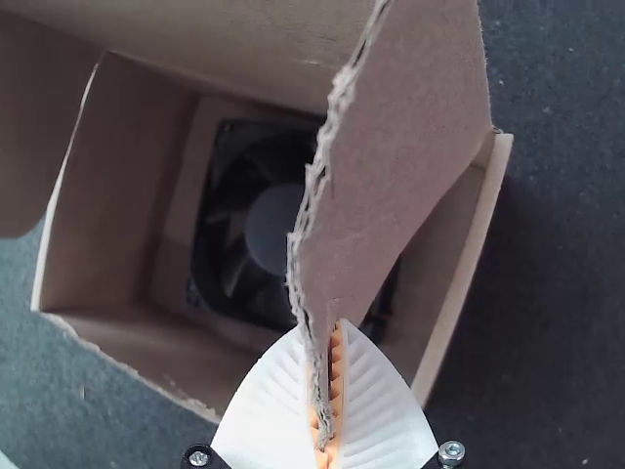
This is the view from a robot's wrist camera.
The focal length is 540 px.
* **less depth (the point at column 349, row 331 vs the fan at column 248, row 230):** The point at column 349, row 331.
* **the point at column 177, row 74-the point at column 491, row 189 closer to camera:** The point at column 491, row 189.
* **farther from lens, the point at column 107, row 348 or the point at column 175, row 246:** The point at column 175, row 246.
